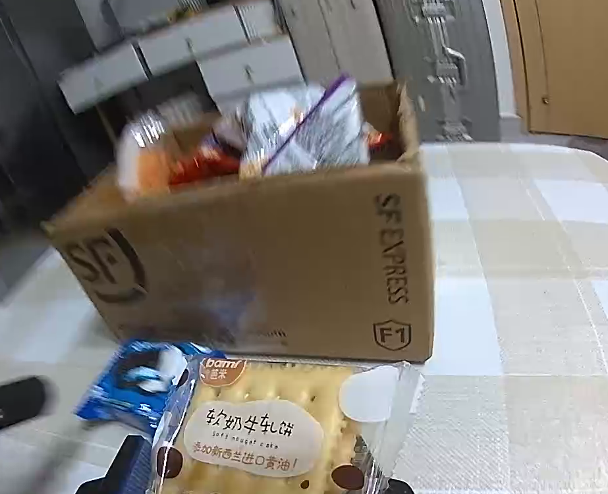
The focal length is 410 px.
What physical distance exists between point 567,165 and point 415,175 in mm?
379

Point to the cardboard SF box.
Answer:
(278, 273)

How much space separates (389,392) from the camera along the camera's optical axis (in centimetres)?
9.7

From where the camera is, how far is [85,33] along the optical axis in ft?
6.81

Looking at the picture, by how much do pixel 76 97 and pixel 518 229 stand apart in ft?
6.80

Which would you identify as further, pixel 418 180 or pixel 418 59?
pixel 418 59

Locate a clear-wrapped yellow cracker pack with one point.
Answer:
(265,457)

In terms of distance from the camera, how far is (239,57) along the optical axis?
154.7 cm

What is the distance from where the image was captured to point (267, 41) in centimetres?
148.7

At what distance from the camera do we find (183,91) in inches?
70.75

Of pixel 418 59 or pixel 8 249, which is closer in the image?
pixel 418 59

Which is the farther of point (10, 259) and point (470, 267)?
point (10, 259)

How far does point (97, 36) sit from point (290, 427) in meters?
2.79

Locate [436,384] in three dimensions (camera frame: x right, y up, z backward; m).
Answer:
(0.076, -0.073, -0.210)

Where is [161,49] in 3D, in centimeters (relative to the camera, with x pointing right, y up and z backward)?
(-57.2, 91.3, -156.7)

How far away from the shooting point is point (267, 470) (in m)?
0.09

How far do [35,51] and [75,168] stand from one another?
0.79 metres

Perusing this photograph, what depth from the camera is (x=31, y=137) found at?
195.8 centimetres

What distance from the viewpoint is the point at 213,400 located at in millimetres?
104
